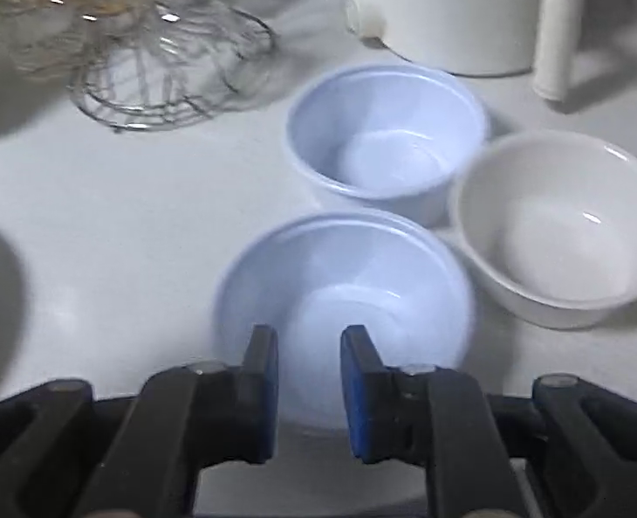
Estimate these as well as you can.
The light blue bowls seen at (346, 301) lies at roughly 344 mm from the camera.
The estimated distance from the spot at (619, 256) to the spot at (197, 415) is 306 mm.
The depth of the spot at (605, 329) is 314 mm.
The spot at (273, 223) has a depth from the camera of 386 mm.
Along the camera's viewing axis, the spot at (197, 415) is 89 mm out.
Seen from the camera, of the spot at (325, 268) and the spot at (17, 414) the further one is the spot at (325, 268).
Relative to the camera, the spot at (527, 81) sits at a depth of 448 mm.
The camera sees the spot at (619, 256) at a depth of 333 mm.
